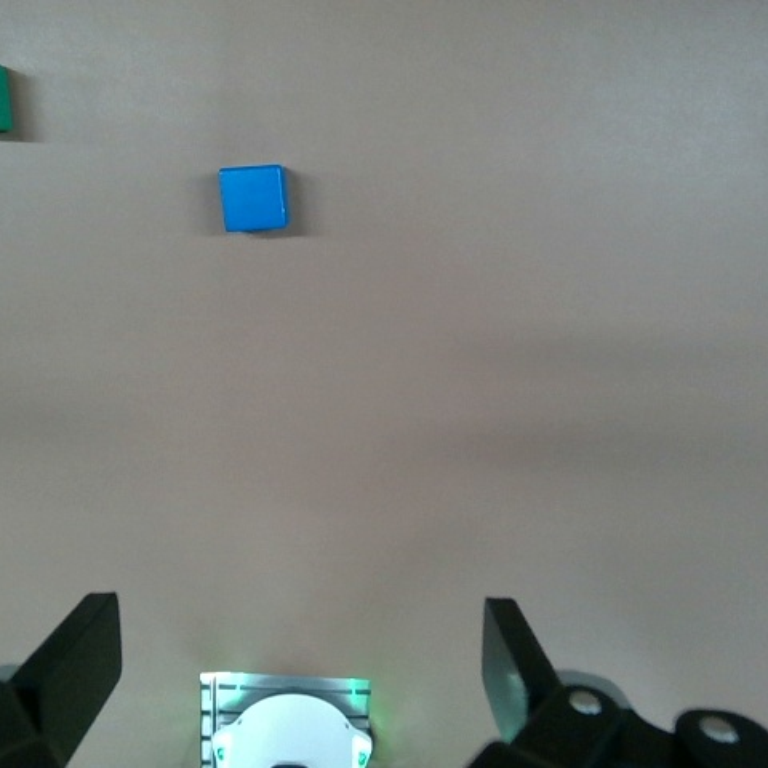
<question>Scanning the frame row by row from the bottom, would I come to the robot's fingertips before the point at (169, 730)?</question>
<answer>no</answer>
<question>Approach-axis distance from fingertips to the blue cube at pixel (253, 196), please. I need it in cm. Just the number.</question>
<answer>35.9</answer>
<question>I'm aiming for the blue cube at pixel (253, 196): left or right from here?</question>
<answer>left</answer>
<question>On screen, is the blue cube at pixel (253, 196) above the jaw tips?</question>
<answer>yes</answer>
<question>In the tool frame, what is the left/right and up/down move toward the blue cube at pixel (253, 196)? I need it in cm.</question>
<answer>left: 6.3, then up: 17.4</answer>
